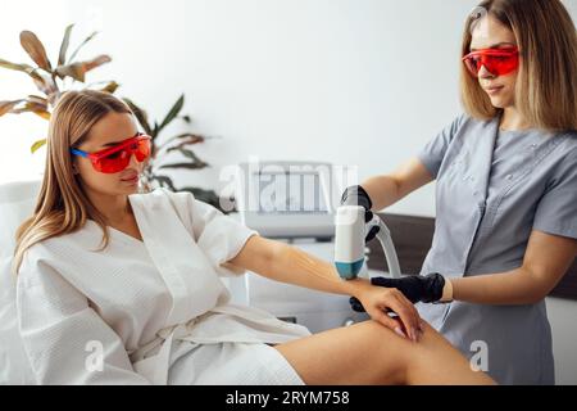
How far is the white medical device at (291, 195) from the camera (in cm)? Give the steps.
Endpoints: (237, 199), (333, 199)
Actual size ≈ 33.1 cm
Size in pixels = 333 - 237 = 96 px
Focal length ≈ 640 px
Distance = focal length × actual size / size in pixels = 640 × 33.1 / 96 = 220.7 cm
